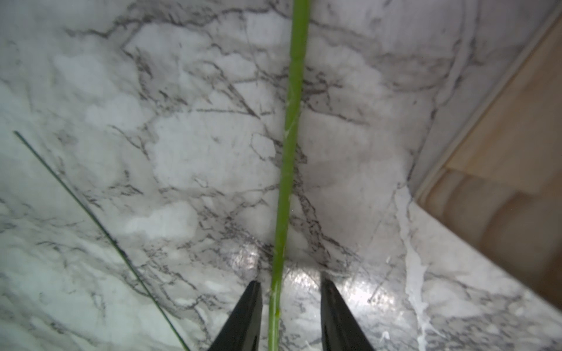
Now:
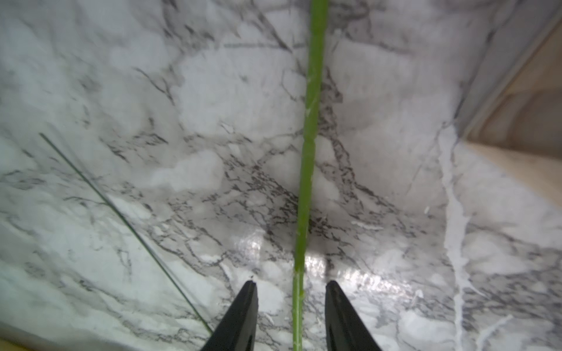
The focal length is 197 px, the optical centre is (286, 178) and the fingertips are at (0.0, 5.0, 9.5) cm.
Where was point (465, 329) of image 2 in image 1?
out of view
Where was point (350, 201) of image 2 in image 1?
[318, 250]
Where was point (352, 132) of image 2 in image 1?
[317, 190]
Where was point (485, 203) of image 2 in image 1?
[439, 254]
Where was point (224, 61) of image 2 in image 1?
[197, 123]
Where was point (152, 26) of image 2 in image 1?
[127, 90]
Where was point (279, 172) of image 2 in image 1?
[251, 223]
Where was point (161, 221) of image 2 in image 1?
[136, 266]
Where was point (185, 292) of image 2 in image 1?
[161, 334]
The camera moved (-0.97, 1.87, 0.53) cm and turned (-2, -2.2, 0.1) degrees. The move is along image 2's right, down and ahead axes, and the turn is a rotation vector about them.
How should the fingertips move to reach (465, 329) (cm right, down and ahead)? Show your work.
In image 1: out of view, so can't triangulate
Depth by eye ~ 9.5 cm
Right of the camera ~ 8.7 cm
Down from the camera ~ 6.9 cm
From the fingertips = (right, down, depth) - fingertips = (8.7, 6.9, 9.5) - (0.0, 5.0, 9.5) = (8.7, 1.9, 0.0) cm
Between the fingers? no
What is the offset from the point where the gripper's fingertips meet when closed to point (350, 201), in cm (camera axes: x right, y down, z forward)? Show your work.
In image 1: (318, 250)
Lens distortion: small
With the camera's turn undone = (318, 250) rotated by (2, 2.2, -0.1) degrees = (326, 243)
Shift in y = 243 - 201 = 42 px
Pixels from centre = 243 - 178 = 65 px
Depth = (focal length * move down - pixels from centre * move ahead) / shift = (197 * 1.87 - 65 * 0.53) / 42 = (368.39 - 34.45) / 42 = 333.94 / 42 = 8.0 cm
Right of the camera = (x - centre x) * depth / focal length = (350 - 286) * 8.0 / 197 = 2.6 cm
Down from the camera = (y - centre y) * depth / focal length = (201 - 178) * 8.0 / 197 = 0.9 cm
From the fingertips = (right, down, depth) - fingertips = (2.6, 0.9, 8.0) - (0.0, 5.0, 9.5) = (2.6, -4.1, -1.5) cm
Between the fingers? no
